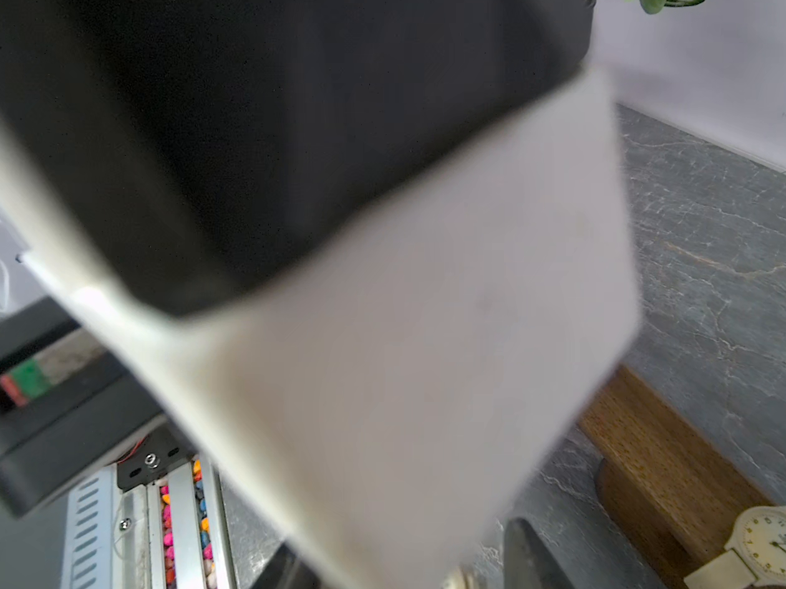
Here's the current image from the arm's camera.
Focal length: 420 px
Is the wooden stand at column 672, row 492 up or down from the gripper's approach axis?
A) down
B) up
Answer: A
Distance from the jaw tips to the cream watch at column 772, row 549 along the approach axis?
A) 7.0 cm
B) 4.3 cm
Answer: A
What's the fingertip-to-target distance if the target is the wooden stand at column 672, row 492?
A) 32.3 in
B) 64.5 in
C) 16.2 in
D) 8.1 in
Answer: D
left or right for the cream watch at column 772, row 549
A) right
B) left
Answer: A
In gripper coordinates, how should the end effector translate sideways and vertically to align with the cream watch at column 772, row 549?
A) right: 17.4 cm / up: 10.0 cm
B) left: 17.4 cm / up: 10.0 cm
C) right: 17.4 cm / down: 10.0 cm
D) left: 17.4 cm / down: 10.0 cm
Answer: C
